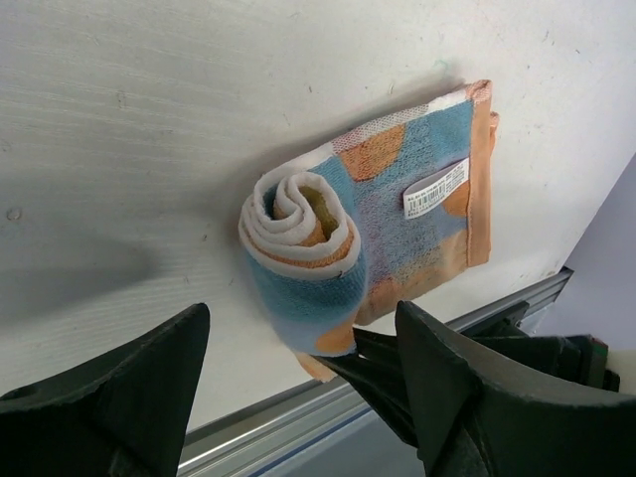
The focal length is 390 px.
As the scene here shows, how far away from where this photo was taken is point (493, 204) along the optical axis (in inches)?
13.28

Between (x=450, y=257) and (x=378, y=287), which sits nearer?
(x=378, y=287)

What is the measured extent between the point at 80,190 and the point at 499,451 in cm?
13.3

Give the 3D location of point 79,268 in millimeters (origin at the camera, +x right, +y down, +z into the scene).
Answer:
(-87, 10, 136)

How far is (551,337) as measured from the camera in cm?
15.1

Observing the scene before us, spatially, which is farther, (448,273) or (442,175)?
(448,273)

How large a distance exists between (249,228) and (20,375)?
10.1 cm

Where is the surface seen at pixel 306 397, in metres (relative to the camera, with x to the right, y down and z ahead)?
(-0.014, 0.120, 0.299)

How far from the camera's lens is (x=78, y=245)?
5.19 inches

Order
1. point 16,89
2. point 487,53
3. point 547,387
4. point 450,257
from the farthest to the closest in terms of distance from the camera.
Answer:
1. point 450,257
2. point 487,53
3. point 16,89
4. point 547,387

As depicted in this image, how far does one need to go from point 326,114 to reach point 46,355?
148mm

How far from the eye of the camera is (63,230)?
0.126 meters

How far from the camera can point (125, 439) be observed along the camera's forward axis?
83mm

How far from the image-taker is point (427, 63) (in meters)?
0.195

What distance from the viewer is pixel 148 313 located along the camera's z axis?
16.5 cm

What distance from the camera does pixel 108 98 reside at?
0.378ft

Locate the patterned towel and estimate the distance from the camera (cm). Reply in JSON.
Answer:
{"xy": [398, 229], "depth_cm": 21.4}

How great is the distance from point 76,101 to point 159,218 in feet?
0.158
